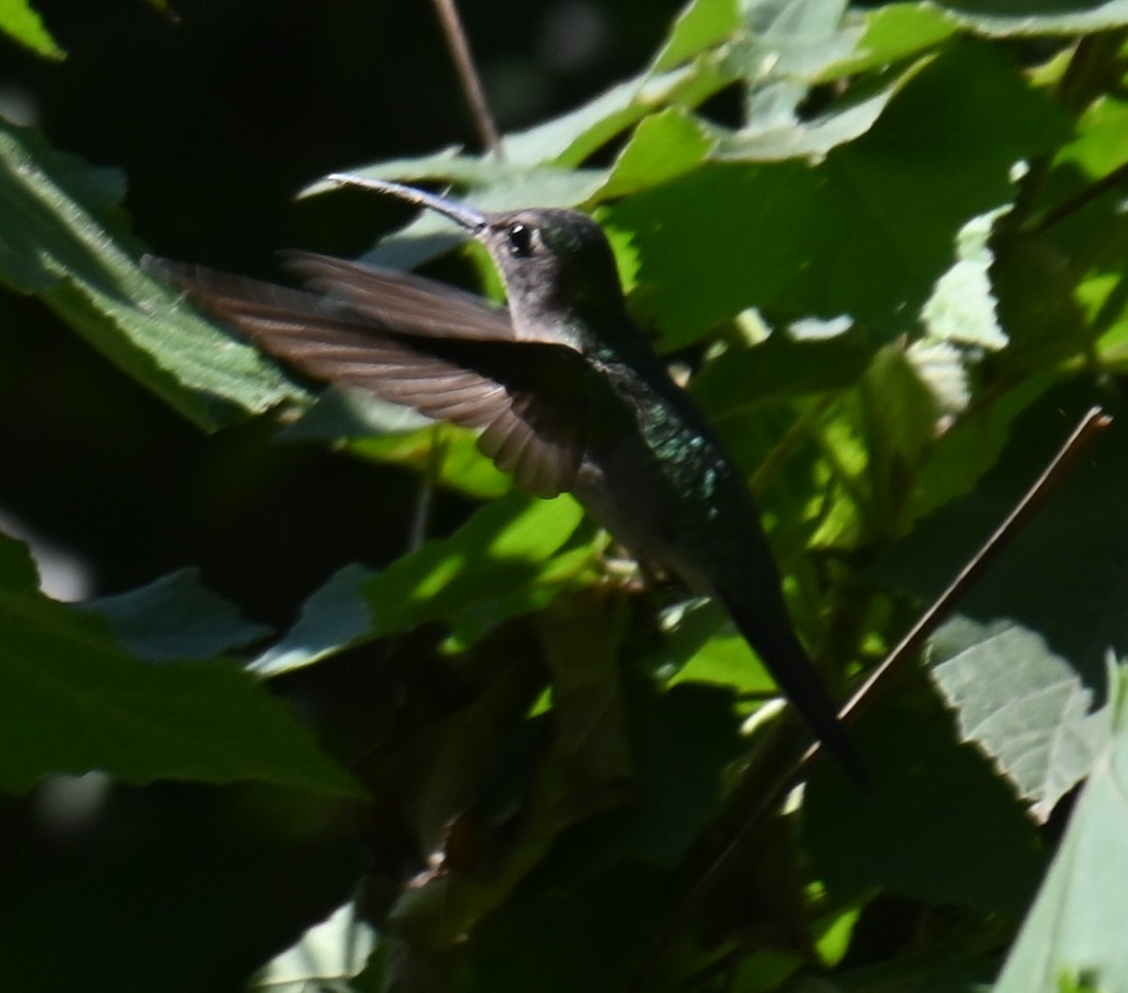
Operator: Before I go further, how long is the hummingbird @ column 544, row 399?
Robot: 4.7 in
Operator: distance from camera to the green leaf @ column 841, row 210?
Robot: 14.1 in
